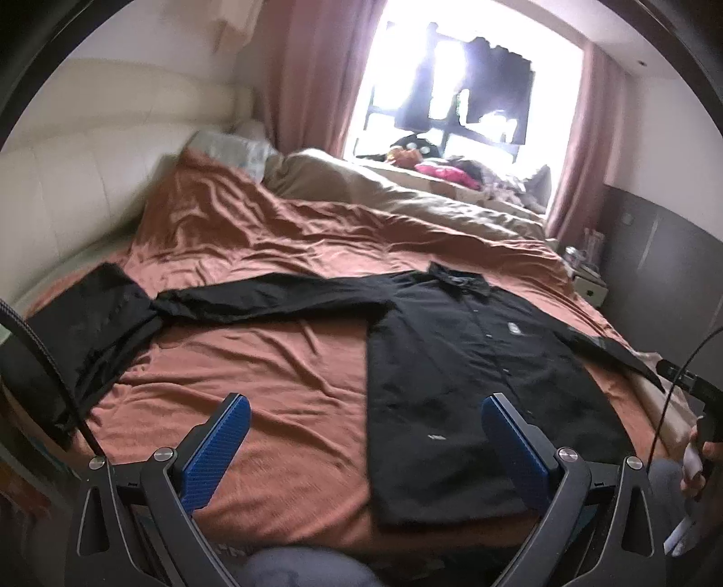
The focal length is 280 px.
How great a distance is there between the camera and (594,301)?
1.413 meters

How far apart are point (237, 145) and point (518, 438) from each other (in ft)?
4.280

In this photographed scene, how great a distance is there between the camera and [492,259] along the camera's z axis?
0.913 metres

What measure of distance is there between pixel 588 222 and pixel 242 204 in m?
2.132

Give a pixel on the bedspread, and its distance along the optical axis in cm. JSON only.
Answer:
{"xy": [271, 384], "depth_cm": 33.5}

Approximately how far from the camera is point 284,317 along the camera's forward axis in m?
0.463

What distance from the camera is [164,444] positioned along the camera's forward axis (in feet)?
0.729

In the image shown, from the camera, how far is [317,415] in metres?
0.313

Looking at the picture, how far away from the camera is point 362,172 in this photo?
45.46 inches

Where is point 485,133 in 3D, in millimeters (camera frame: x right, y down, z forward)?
(1027, -1487, 1798)

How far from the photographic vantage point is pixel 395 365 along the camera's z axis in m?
0.393

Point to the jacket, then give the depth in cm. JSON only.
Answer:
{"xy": [475, 361], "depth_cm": 43.5}

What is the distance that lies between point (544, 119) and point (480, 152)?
723mm

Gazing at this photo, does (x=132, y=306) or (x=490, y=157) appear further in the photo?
(x=490, y=157)

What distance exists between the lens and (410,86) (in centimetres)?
150.0

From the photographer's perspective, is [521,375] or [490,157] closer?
[521,375]

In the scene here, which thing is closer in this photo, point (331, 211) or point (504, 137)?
point (331, 211)

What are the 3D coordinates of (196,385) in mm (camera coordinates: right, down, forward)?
(-210, 91, 303)

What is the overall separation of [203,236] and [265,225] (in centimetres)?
19.7
